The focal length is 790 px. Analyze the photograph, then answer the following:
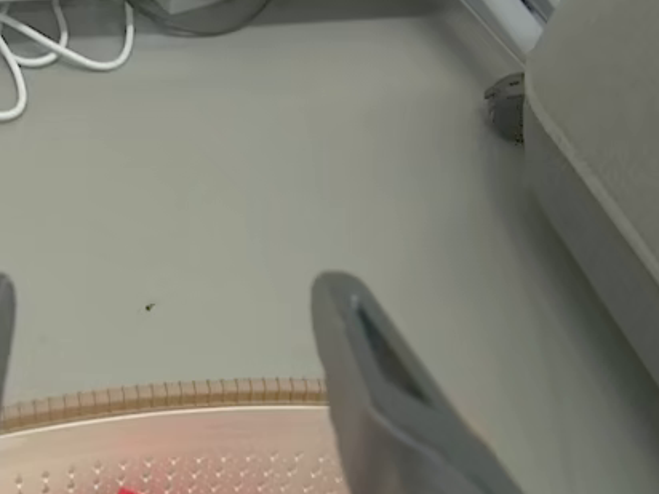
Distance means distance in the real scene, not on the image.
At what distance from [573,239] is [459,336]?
0.352ft

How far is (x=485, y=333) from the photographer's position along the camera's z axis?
23.99 inches

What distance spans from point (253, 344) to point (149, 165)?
18.7 cm

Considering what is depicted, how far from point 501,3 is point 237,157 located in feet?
1.03

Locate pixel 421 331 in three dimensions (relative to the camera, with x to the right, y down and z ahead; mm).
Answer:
(66, 62, 596)

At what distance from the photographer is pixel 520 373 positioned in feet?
1.95

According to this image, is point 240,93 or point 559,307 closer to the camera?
point 559,307

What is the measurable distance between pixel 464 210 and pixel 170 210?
0.25 metres

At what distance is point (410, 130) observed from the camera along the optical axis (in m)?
0.74

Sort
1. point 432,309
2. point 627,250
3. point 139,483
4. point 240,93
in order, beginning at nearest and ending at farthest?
point 139,483 < point 627,250 < point 432,309 < point 240,93

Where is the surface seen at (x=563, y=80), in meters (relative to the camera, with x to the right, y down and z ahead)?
(0.159, -0.116, 0.573)

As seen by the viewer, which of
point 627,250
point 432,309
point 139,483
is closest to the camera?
point 139,483

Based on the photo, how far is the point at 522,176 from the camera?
73.5 cm

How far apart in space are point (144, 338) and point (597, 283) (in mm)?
319

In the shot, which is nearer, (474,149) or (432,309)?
(432,309)

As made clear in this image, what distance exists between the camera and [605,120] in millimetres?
540

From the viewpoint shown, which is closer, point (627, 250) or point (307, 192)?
point (627, 250)

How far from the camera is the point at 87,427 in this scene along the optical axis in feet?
1.07

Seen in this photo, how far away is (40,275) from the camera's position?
538 mm

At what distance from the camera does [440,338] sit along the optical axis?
0.60 meters

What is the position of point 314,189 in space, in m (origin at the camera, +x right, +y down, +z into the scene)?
(-0.014, -0.049, 0.664)

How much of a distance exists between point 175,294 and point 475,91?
398 mm

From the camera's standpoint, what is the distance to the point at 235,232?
0.61 meters
